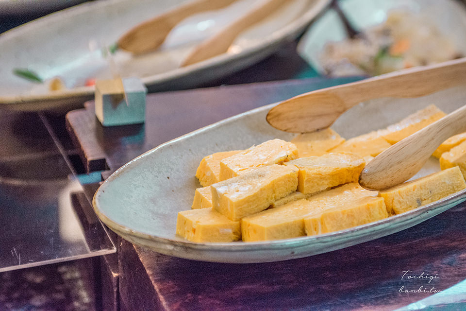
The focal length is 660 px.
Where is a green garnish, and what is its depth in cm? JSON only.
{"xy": [27, 75], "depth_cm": 68.5}
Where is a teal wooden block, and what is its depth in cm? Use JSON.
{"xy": [117, 101], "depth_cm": 56.0}
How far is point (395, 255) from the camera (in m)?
0.454
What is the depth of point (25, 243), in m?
0.457
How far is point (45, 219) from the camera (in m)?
0.477
